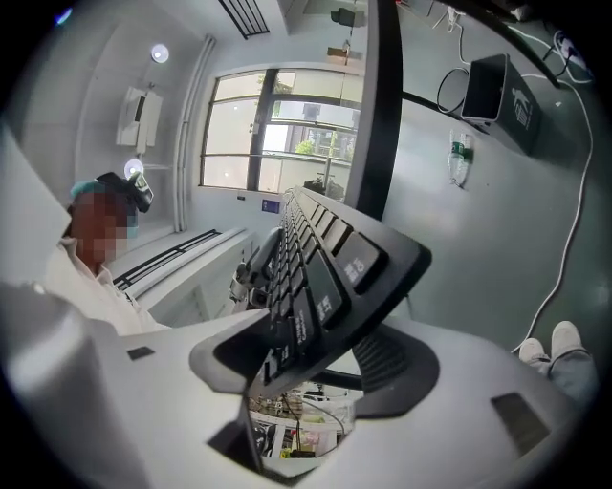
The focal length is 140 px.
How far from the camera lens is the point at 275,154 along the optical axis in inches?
128.31

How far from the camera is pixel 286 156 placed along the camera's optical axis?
3.234m

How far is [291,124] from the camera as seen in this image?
9.756 ft

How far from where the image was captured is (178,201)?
10.769ft

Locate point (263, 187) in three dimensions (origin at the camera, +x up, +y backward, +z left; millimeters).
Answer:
(1395, -3570, 1151)

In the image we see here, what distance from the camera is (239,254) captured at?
3.701m

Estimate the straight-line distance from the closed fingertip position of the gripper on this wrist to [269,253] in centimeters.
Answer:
19.4

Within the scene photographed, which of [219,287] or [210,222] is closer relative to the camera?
[219,287]

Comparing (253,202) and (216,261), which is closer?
(216,261)

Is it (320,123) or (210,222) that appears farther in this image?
(210,222)

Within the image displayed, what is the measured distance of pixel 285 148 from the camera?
322.0 centimetres

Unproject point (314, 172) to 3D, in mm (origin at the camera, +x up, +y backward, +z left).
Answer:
(1639, -3261, -157)

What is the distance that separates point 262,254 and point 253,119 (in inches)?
173.46

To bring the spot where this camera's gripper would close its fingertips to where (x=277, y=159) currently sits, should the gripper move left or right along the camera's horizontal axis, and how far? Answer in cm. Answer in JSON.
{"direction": "left", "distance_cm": 73.4}

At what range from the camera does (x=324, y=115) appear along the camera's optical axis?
9.203 feet

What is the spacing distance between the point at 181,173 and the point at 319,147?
3847mm

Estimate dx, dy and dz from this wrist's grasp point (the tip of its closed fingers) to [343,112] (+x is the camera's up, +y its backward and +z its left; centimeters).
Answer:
(312.4, -260.9, -86.9)

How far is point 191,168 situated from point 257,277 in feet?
16.140

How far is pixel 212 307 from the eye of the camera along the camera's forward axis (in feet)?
8.664

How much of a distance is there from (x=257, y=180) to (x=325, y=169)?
1.778m

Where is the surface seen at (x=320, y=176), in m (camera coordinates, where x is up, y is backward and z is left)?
(1.534, -3.245, -0.314)

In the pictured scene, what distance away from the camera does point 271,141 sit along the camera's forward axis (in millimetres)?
3197

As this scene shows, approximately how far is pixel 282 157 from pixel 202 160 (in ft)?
8.528

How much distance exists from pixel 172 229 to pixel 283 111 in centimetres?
450.1

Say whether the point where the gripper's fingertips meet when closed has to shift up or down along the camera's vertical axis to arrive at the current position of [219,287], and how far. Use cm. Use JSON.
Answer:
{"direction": "down", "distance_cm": 101.4}
